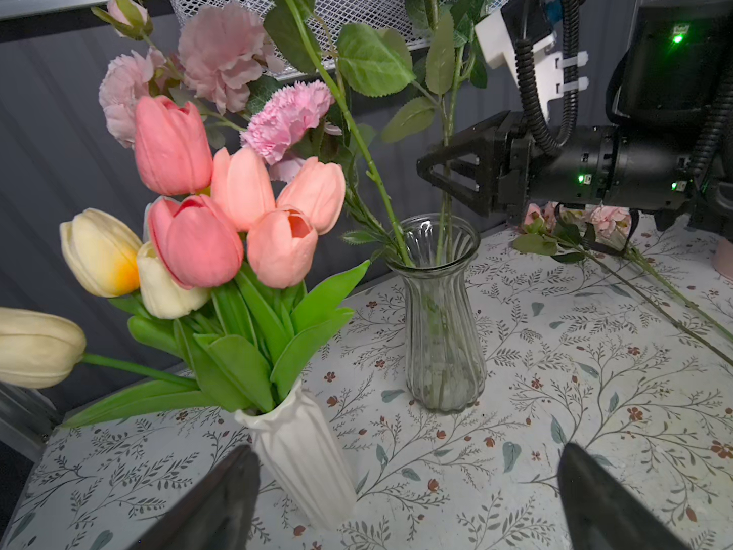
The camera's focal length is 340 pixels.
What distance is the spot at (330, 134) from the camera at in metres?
0.261 m
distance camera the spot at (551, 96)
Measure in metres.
0.211 m
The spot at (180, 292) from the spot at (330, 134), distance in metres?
0.145 m
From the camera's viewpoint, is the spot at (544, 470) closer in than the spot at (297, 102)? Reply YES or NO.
NO
